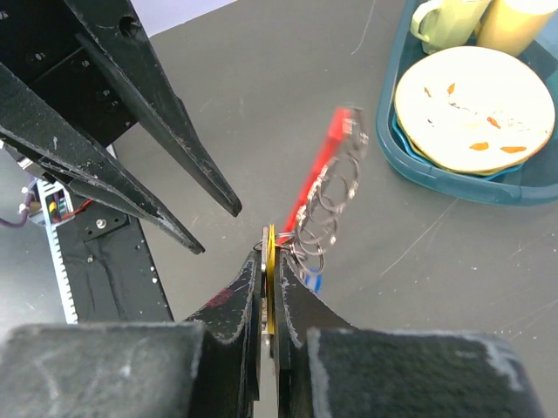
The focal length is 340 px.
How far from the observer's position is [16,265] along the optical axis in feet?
1.585

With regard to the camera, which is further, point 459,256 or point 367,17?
point 367,17

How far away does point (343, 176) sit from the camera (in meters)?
0.496

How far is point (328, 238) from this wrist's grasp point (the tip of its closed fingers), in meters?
0.322

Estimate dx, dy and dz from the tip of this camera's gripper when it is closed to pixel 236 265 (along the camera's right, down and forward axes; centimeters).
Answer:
(-5.3, 5.2, 31.2)

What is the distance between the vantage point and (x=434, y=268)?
43.7 cm

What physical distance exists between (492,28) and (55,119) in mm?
585

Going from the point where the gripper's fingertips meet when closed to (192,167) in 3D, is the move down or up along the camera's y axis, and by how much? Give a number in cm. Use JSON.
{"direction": "up", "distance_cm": 3.9}

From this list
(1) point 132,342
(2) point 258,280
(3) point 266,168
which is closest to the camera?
(1) point 132,342

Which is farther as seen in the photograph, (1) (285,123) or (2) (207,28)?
(2) (207,28)

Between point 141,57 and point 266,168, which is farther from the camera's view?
point 266,168

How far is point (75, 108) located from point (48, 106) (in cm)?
4.0

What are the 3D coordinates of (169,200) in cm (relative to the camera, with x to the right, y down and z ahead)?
(-16.2, -1.6, 50.6)

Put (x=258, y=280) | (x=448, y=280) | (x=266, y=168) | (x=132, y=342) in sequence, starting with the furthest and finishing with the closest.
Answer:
(x=266, y=168) → (x=448, y=280) → (x=258, y=280) → (x=132, y=342)

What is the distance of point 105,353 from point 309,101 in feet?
1.832

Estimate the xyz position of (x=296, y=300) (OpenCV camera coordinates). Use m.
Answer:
(0.005, 0.024, 0.092)

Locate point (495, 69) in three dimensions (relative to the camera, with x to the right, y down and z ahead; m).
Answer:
(0.307, -0.202, 0.478)

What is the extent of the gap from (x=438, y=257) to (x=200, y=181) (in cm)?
38.7

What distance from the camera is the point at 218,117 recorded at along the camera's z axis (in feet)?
1.821

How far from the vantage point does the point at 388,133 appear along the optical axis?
0.423 metres

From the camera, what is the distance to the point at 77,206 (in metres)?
0.504

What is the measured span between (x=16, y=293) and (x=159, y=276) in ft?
0.667

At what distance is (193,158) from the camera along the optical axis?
139mm

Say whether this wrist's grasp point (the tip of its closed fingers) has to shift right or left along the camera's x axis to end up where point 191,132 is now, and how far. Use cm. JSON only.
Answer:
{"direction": "left", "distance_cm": 3.2}

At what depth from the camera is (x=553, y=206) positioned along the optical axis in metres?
0.455

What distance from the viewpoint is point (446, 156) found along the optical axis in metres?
0.449

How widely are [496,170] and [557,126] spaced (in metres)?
0.108
